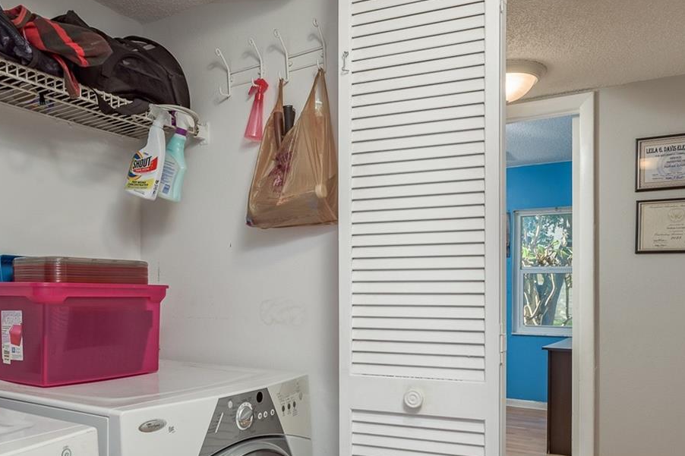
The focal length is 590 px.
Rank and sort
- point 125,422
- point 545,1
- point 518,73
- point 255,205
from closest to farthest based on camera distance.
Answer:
point 125,422, point 255,205, point 545,1, point 518,73

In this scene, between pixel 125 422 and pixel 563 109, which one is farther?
pixel 563 109

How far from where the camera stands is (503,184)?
1.44 meters

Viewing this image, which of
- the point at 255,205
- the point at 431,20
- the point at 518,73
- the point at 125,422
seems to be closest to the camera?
the point at 125,422

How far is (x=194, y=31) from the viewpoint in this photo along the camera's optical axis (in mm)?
2118

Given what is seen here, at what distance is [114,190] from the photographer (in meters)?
2.04

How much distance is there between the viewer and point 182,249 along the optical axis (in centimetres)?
204

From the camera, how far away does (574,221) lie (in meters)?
3.06

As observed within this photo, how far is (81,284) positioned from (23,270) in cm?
22

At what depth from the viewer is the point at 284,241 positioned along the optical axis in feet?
6.10

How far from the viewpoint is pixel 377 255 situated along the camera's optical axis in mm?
1535

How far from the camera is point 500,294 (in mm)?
1422

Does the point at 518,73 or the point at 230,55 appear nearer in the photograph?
the point at 230,55

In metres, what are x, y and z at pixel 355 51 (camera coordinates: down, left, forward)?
(-0.45, -0.03, 1.60)

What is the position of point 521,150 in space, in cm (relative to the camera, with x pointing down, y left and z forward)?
(-64, -152, 534)

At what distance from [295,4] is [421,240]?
907mm

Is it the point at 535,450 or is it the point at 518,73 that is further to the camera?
the point at 535,450

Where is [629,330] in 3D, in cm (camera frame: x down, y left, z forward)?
(48, -131, 282)

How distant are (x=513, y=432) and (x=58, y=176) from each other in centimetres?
412

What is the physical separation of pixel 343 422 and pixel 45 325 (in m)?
0.79

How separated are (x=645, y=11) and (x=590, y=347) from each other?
1.46 metres

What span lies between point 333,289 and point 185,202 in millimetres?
646

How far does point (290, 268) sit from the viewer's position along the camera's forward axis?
1.84m
